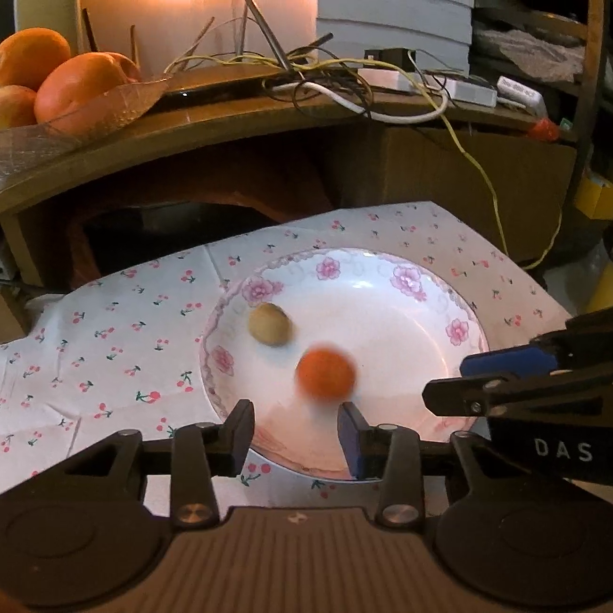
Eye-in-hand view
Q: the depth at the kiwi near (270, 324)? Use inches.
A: 9.2 in
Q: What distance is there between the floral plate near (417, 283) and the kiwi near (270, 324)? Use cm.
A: 11.5 cm
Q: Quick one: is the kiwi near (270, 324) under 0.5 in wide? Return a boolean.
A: false
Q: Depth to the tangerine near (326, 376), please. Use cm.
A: 19.8 cm
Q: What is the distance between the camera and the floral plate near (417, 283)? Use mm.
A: 256 mm
